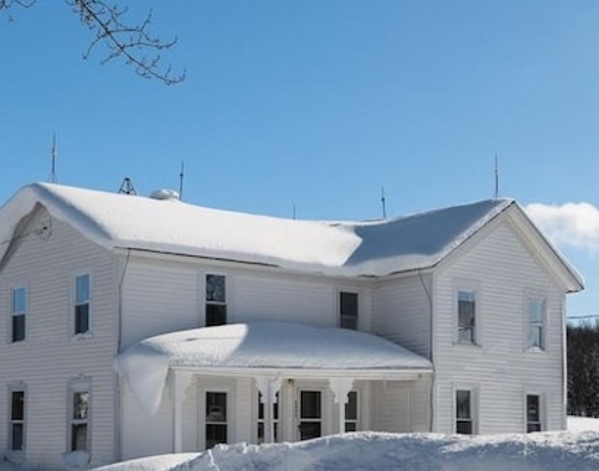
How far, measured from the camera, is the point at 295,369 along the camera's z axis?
84.6 feet

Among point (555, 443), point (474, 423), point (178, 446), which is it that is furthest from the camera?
point (474, 423)

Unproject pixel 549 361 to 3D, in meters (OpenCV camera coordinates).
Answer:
(6.47, 3.26, 31.46)

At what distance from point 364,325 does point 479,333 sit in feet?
9.29

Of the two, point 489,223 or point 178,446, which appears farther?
point 489,223

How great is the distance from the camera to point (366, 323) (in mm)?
30351

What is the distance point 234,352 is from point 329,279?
5158mm

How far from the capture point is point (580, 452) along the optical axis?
16.7 metres

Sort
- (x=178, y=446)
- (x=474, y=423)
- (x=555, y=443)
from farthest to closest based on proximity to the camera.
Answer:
1. (x=474, y=423)
2. (x=178, y=446)
3. (x=555, y=443)

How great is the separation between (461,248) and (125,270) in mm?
8493

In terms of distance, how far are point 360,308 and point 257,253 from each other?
12.6ft

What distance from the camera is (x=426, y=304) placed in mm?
28833

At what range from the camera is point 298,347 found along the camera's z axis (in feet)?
86.3

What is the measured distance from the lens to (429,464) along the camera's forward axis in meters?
17.8

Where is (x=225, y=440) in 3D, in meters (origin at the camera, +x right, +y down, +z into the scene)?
(-1.63, 4.52, 26.65)

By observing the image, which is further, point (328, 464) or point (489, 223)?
point (489, 223)

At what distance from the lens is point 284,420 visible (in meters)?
27.8

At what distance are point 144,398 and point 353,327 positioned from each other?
7283mm

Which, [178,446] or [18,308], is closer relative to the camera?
[178,446]

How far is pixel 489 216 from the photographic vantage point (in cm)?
2984

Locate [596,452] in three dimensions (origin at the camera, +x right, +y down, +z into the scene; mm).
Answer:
(4051, 2960, 16623)

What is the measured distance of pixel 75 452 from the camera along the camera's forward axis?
2611 cm

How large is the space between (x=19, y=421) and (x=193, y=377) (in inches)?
223
